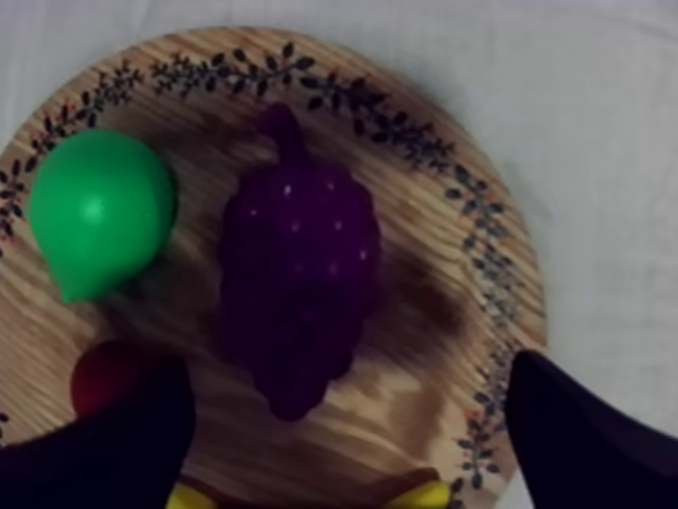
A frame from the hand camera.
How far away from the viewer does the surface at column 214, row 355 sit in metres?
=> 0.240 m
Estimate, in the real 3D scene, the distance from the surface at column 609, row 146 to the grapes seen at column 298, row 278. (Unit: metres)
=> 0.171 m
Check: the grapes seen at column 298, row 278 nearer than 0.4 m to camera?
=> yes
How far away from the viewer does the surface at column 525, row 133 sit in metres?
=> 0.238 m
